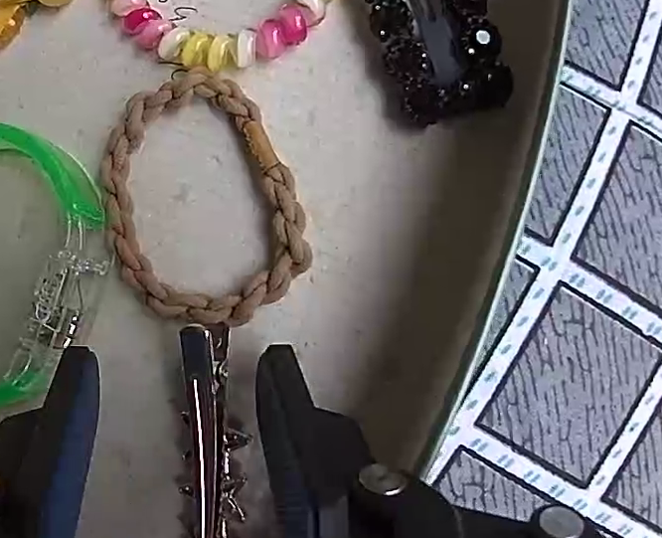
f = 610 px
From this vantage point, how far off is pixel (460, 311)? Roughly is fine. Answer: Roughly 14cm
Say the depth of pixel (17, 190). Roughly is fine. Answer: Roughly 15cm
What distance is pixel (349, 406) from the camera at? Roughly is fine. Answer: Roughly 14cm
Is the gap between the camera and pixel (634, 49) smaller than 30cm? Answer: Yes
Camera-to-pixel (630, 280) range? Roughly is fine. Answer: Roughly 14cm
